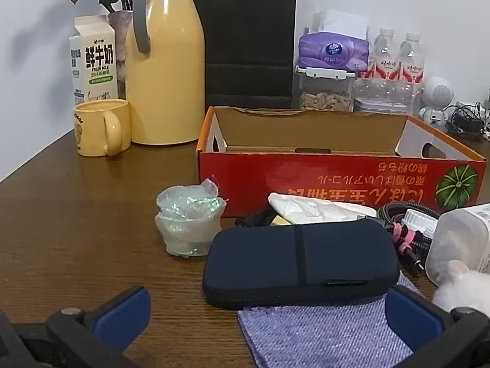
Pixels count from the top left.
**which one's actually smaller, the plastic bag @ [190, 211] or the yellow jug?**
plastic bag

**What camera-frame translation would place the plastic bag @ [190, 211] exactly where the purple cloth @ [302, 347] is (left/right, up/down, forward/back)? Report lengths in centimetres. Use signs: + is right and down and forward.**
(+8.4, +8.3, -7.6)

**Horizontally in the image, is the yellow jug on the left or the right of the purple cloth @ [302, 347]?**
left

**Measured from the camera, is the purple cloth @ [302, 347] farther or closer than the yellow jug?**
closer

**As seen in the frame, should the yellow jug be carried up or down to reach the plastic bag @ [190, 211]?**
down

